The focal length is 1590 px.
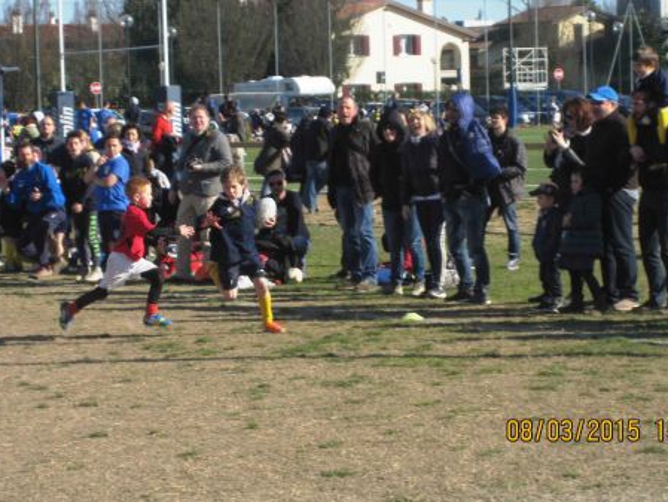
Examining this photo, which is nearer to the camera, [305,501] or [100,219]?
[305,501]

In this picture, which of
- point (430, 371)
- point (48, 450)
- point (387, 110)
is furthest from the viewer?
point (387, 110)

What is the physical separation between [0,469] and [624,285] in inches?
286

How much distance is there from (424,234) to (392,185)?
2.56 ft

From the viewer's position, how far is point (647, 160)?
45.6ft

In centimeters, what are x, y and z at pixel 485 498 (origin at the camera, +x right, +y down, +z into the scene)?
(74, 120, 773)

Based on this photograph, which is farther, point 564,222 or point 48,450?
point 564,222

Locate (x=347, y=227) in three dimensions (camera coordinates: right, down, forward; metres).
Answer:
(0.15, -0.26, 17.33)

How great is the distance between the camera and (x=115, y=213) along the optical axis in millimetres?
18637

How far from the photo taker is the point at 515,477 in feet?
26.7

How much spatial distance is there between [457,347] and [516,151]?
602cm

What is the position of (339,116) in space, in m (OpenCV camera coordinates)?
(0.06, -1.43, 16.98)

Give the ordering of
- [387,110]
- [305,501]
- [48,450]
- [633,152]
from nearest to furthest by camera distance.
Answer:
[305,501]
[48,450]
[633,152]
[387,110]

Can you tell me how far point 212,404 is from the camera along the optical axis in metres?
10.5

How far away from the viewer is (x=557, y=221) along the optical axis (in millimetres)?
14839

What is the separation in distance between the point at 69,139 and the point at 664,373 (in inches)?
445

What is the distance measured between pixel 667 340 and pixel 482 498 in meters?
5.18

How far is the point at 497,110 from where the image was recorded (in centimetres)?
1880

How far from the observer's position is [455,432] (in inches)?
367

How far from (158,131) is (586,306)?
27.5 ft

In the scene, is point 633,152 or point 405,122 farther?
point 405,122

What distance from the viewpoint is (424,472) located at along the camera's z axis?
327 inches

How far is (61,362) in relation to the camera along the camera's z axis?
502 inches
